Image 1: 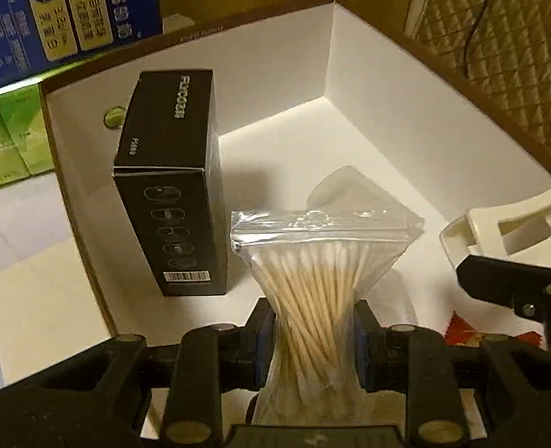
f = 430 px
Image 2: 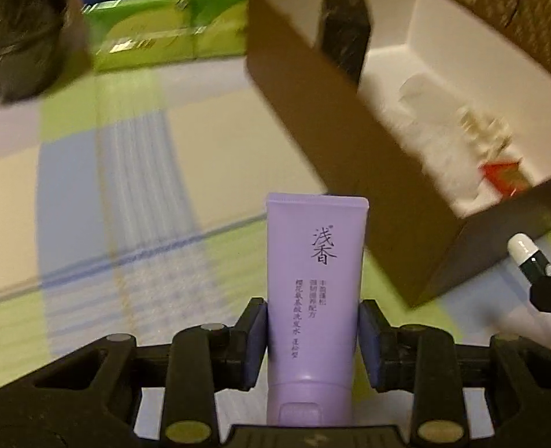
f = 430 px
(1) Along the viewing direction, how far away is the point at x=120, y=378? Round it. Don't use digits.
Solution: eight centimetres
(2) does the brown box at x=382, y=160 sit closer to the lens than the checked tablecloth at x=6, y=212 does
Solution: yes
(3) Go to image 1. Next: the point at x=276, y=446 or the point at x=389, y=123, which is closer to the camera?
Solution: the point at x=276, y=446
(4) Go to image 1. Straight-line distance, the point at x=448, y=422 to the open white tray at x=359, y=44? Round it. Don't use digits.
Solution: thirty centimetres
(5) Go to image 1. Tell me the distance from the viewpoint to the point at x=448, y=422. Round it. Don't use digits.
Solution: six centimetres
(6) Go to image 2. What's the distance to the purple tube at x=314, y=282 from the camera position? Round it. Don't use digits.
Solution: thirteen centimetres
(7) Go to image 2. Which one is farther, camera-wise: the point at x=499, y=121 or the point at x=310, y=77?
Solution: the point at x=499, y=121
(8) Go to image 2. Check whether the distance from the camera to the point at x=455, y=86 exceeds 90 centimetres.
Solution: no
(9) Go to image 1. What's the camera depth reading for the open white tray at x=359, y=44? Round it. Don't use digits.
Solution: thirty-one centimetres
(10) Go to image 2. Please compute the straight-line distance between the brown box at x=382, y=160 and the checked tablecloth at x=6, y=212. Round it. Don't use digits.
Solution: thirty-three centimetres
